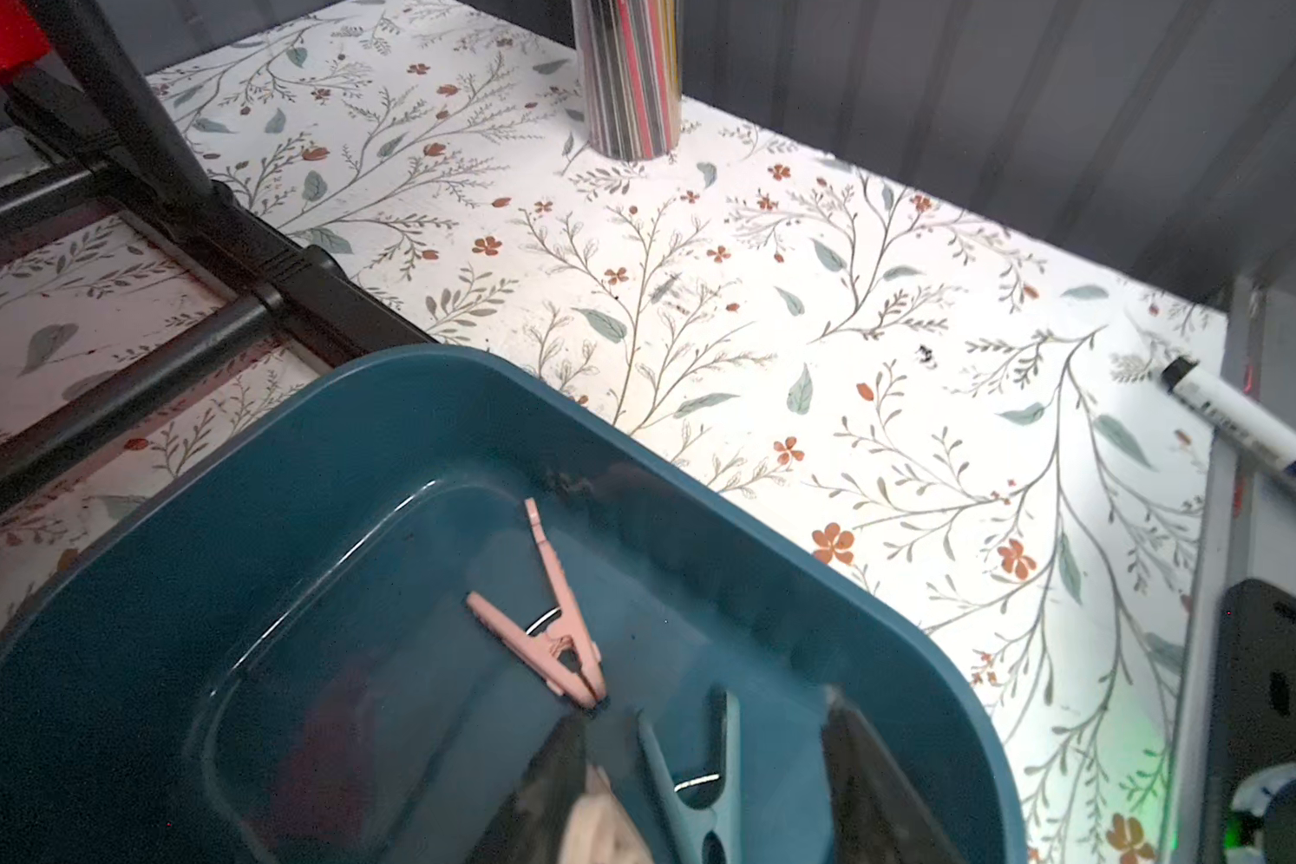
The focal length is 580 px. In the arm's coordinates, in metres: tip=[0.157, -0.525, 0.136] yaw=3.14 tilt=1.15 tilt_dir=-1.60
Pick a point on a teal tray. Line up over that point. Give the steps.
Teal tray: pixel (776, 547)
Where the gripper would land: (686, 820)
Error right in the picture ≈ 0.024 m
Error up in the picture ≈ 0.059 m
Picture right, in the arm's axes = (cos(yaw), sin(yaw)) = (cos(3.14), sin(3.14)) = (-1.000, 0.002)
Picture up, in the arm's axes = (-sin(yaw), cos(yaw)) = (-0.002, -1.000)
Move = error right * picture right + error up * picture up = 0.024 * (-1.000, 0.002) + 0.059 * (-0.002, -1.000) = (-0.024, -0.059) m
Target = tip + move = (0.157, -0.525) + (-0.024, -0.059) = (0.133, -0.584) m
Distance to move = sqrt((-0.024)^2 + (-0.059)^2) = 0.064 m
Lined up before the move (within 0.02 m)? 0.064 >= 0.02, so no
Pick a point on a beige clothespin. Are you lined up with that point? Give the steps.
Beige clothespin: pixel (594, 846)
Where the gripper would land: (686, 820)
Error right in the picture ≈ -0.017 m
Error up in the picture ≈ -0.014 m
Picture right, in the arm's axes = (cos(yaw), sin(yaw)) = (cos(3.14), sin(3.14)) = (-1.000, 0.002)
Picture up, in the arm's axes = (-sin(yaw), cos(yaw)) = (-0.002, -1.000)
Move = error right * picture right + error up * picture up = -0.017 * (-1.000, 0.002) + (-0.014) * (-0.002, -1.000) = (0.017, 0.014) m
Target = tip + move = (0.157, -0.525) + (0.017, 0.014) = (0.174, -0.511) m
Distance to move = sqrt(0.017^2 + 0.014^2) = 0.022 m
Lined up (within 0.02 m)? 0.022 >= 0.02, so no
